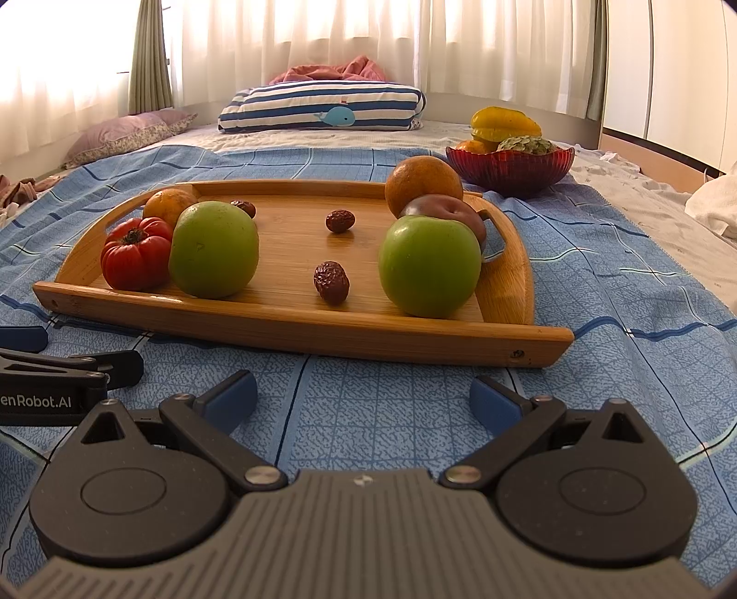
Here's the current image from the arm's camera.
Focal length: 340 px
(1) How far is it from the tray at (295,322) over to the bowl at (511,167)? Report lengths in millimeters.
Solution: 408
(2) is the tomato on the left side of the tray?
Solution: Yes, it's at the left end of the tray.
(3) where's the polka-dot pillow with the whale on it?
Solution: It's striped, not polka-dot; at the back
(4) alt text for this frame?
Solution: A black gripper in front of a wooden tray of produce on a blue patterned cloth.
